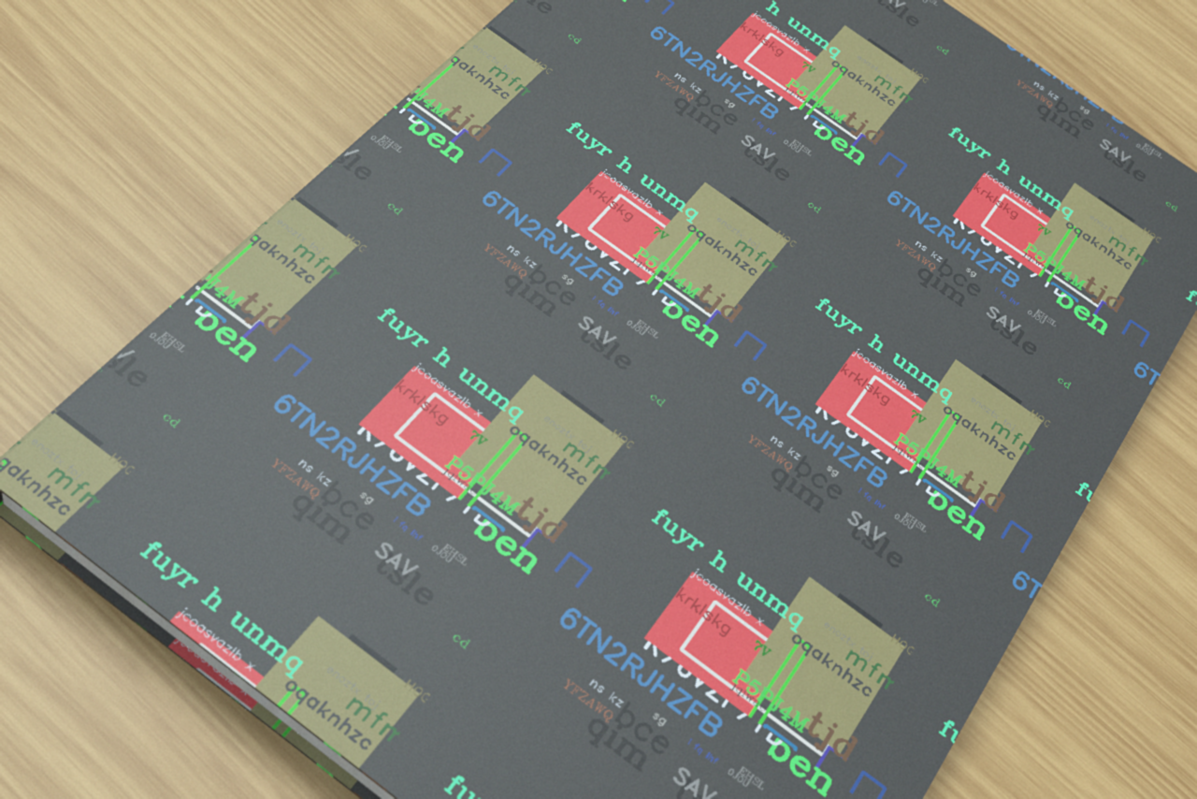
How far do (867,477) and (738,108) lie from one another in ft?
0.301

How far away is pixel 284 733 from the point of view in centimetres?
27.4

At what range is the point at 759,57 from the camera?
1.200ft

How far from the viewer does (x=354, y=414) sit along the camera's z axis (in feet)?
0.965

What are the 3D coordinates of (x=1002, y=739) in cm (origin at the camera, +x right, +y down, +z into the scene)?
(7.8, 6.5, 30.9)

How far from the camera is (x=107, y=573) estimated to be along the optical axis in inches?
10.57

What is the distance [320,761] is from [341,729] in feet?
0.039

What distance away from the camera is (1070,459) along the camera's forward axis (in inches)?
13.00

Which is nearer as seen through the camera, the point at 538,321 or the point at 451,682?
the point at 451,682

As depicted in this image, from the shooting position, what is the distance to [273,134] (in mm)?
337

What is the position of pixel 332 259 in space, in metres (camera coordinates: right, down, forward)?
(-0.051, -0.027, 0.310)

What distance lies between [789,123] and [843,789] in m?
0.150

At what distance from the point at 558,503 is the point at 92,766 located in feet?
0.301

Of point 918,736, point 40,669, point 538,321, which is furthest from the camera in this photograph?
point 538,321

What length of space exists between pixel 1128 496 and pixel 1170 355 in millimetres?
33

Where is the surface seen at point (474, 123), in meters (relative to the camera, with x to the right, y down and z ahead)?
(-0.026, -0.057, 0.335)

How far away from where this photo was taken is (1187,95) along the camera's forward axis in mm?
415

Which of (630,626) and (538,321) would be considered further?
(538,321)

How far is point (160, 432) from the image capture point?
283 mm

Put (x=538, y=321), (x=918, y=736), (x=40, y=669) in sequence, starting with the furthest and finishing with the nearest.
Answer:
(x=538, y=321), (x=918, y=736), (x=40, y=669)

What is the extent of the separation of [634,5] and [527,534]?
137 mm

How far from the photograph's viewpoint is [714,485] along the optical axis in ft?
1.004

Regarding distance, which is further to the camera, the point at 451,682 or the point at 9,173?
the point at 9,173
